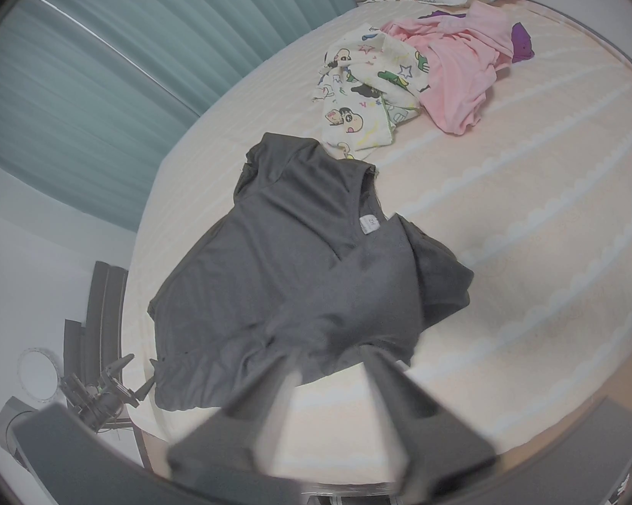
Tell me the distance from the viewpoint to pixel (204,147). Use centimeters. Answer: About 62.0 centimeters
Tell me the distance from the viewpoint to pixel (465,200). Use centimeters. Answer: About 16.8 centimeters
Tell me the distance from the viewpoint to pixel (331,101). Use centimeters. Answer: About 29.2 centimeters
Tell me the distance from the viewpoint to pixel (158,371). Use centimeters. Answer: About 34.2 centimeters
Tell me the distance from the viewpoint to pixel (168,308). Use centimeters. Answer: About 38.5 centimeters
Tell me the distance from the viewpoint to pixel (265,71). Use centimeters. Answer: About 66.0 centimeters
